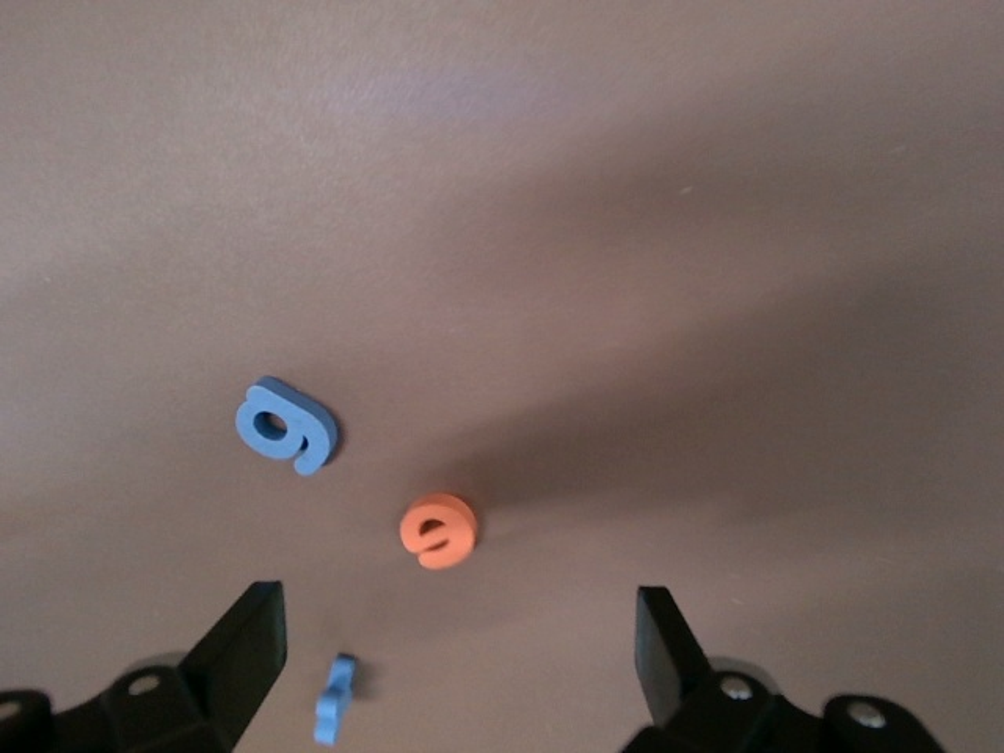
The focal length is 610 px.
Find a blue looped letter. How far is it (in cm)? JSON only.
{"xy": [308, 435], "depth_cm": 20.1}
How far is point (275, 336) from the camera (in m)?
0.20
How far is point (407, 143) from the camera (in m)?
0.17
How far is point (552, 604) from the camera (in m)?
0.23
